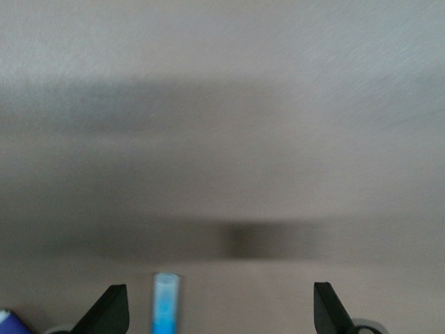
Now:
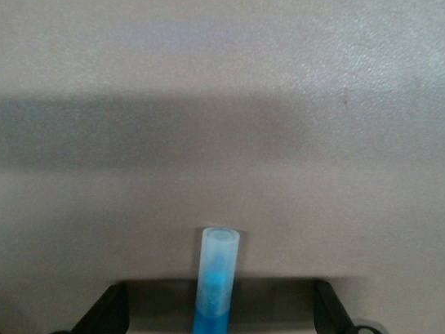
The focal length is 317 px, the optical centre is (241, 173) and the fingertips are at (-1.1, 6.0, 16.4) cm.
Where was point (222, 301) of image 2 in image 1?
[169, 318]
